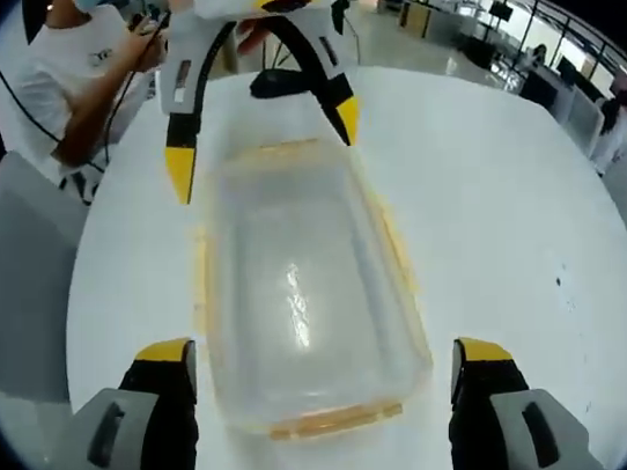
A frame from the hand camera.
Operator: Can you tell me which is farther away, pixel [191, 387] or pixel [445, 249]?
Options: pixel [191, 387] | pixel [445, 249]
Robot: pixel [445, 249]
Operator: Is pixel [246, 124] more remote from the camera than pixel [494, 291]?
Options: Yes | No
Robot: Yes
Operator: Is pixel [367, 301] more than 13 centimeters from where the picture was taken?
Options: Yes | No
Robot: Yes
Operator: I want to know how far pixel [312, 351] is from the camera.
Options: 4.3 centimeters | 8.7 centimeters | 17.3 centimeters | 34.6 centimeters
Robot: 17.3 centimeters
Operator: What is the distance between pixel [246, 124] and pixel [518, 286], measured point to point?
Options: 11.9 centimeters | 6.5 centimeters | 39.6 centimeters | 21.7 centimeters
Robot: 39.6 centimeters
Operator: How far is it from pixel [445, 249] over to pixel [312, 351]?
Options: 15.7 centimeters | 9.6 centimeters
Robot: 15.7 centimeters
